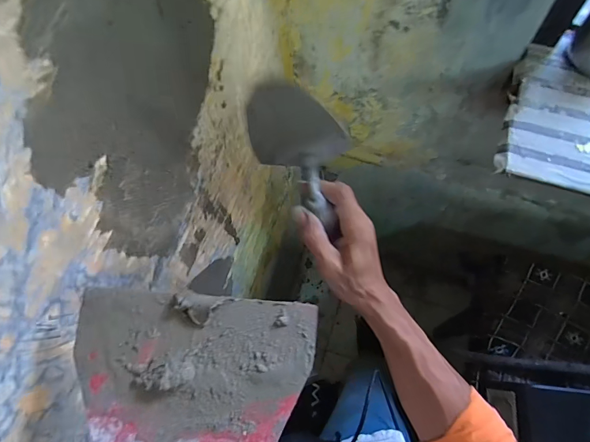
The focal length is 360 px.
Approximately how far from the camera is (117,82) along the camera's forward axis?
1.048ft

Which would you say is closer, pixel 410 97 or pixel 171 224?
pixel 171 224

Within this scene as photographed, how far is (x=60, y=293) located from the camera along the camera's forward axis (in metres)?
0.316

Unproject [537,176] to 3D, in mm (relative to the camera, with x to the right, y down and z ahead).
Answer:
(324, -58, 460)

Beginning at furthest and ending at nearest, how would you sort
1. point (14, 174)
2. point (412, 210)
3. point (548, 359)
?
point (412, 210) > point (548, 359) > point (14, 174)

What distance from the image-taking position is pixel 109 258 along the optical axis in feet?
1.194

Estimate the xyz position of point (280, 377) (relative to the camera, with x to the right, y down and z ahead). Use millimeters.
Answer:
(-11, 122, 275)

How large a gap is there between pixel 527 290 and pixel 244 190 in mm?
572

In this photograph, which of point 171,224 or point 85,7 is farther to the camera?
point 171,224

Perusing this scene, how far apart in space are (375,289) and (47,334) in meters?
0.308

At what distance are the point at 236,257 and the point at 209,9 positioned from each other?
0.399m

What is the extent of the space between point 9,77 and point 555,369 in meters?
0.780

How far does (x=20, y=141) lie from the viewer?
0.252m

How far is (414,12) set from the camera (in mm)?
534

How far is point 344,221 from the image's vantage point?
380mm

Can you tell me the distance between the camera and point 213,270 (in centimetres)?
61.4

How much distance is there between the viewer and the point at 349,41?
623mm

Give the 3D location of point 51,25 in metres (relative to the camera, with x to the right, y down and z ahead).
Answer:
(-0.154, -0.124, 0.255)

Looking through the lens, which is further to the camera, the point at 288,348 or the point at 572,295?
the point at 572,295

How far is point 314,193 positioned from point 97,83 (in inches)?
8.08

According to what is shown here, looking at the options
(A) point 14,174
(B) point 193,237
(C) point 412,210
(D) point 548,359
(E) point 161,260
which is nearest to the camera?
(A) point 14,174

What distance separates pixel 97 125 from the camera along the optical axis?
312 millimetres

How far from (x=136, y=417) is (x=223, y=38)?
41.7 centimetres
